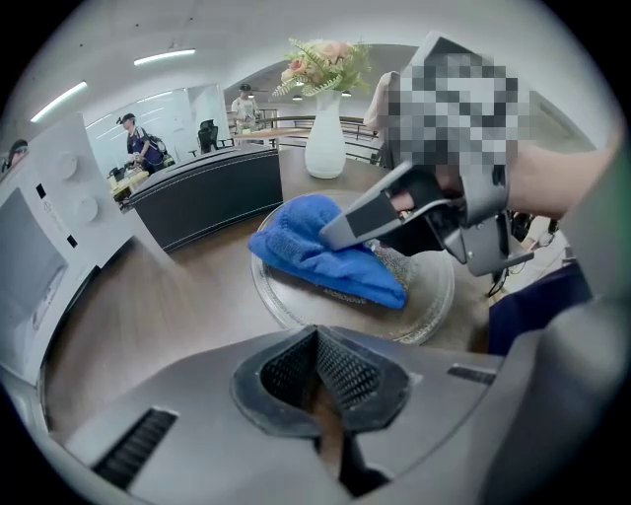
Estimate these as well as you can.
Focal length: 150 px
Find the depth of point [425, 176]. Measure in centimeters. 7.3 centimeters
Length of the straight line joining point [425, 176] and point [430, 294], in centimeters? 12.5 centimeters
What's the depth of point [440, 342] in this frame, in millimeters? 102 millimeters
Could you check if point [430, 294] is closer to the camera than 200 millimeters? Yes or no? yes
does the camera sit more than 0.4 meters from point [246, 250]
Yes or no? no
